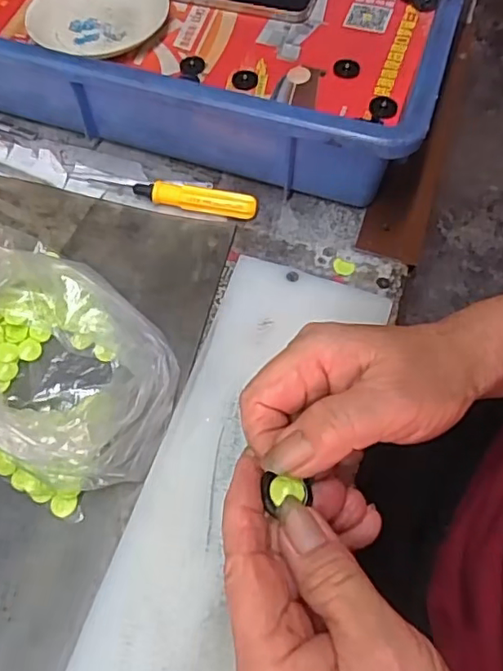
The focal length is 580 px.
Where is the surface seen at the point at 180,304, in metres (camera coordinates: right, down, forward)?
(-0.043, -0.020, 0.345)

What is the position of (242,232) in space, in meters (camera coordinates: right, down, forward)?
(-0.007, -0.069, 0.372)

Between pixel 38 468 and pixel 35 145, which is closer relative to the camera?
pixel 38 468

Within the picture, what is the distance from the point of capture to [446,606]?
331 millimetres

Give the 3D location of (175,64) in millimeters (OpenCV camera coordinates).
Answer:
(-61, -217, 438)

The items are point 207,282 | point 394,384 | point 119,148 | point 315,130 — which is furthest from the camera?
point 119,148

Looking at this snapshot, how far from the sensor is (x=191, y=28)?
459 millimetres

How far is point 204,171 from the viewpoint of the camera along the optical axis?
395mm

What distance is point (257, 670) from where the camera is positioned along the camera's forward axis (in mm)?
194

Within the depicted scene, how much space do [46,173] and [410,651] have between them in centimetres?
34.5

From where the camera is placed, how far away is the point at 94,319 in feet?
1.07

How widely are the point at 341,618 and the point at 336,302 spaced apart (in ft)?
0.59

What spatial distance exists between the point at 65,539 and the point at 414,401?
174 mm

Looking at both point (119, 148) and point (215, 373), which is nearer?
point (215, 373)

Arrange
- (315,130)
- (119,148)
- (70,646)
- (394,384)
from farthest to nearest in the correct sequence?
(119,148) → (315,130) → (70,646) → (394,384)

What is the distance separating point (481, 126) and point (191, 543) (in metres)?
1.25

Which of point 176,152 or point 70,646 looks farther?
point 176,152

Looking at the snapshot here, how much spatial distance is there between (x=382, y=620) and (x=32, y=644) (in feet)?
0.51

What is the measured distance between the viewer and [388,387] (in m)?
0.23

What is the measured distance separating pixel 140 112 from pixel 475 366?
0.24m

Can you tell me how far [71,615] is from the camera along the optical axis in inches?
10.53

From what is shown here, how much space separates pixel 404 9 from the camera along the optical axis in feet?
1.53

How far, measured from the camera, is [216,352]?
0.33 meters
